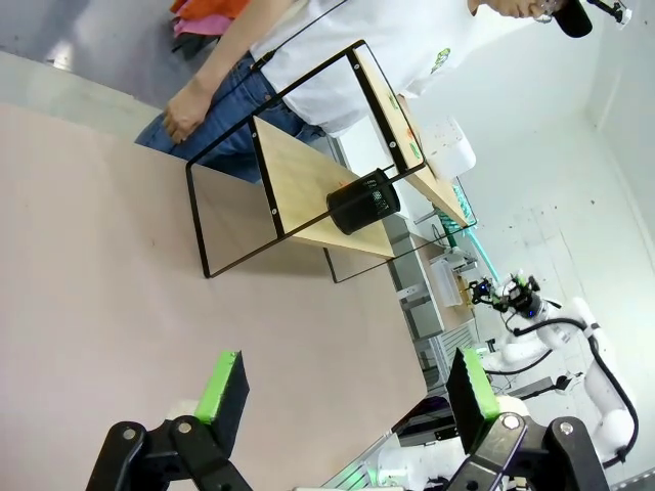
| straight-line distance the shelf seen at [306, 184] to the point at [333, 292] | 13.6 in |
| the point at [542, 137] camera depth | 132.9 in |
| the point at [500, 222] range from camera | 142.7 in |
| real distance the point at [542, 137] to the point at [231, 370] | 165.2 in |
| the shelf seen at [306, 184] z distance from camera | 22.7 in |
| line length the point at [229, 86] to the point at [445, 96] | 92.8 in |
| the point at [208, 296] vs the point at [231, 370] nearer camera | The point at [231, 370] |
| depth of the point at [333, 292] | 33.7 in |
